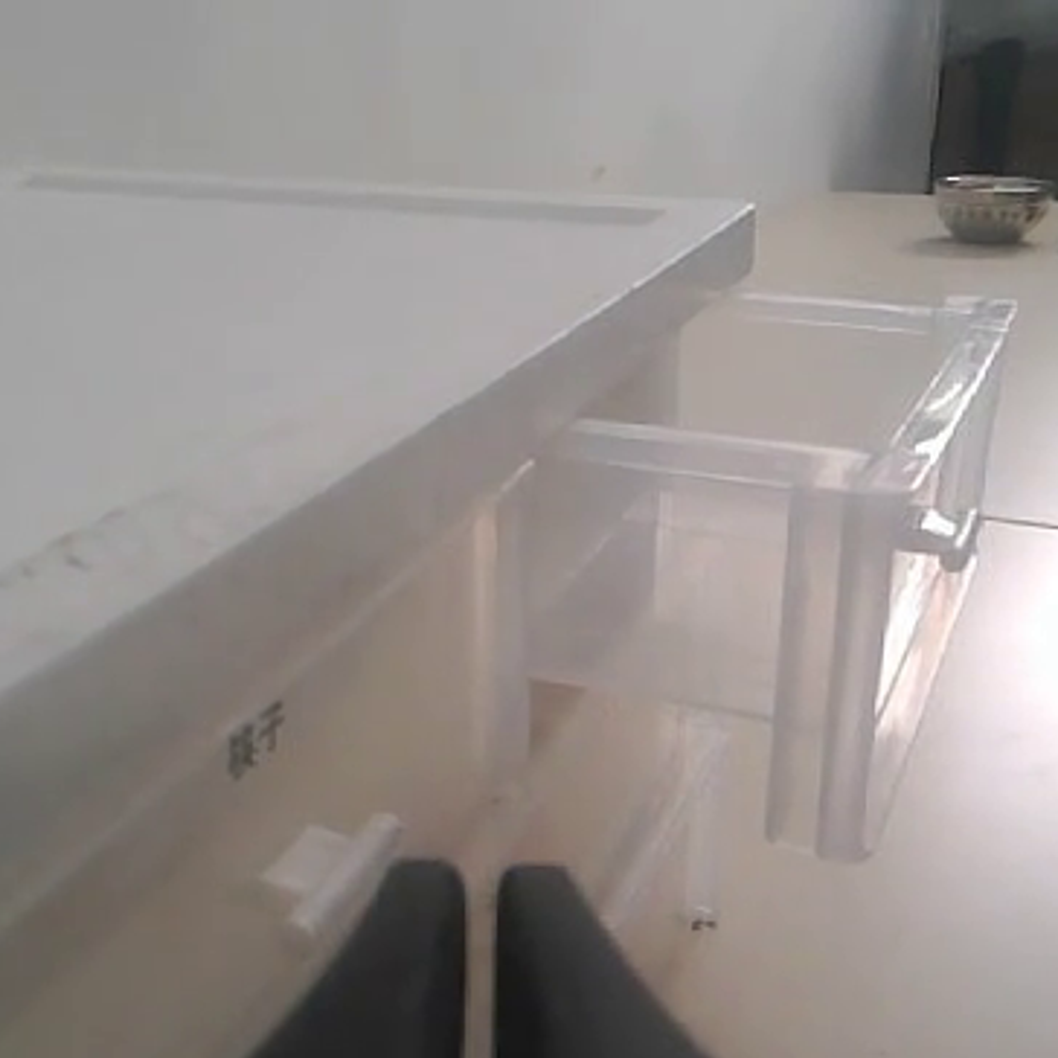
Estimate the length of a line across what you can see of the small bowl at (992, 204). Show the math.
True size ≈ 13.1 cm
Opposite edges: (937, 210), (1047, 210)
Size in the image = 1047 - 937 = 110 px
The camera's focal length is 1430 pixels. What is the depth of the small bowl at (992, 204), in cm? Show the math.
Distance = focal length · true size / size in the image = 1430 · 13.1 / 110 = 170.3 cm
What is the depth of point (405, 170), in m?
0.971
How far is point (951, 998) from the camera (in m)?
0.461
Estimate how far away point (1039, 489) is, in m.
0.920
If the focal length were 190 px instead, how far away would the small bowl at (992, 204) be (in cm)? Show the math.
Distance = focal length · true size / size in the image = 190 · 13.1 / 110 = 22.6 cm
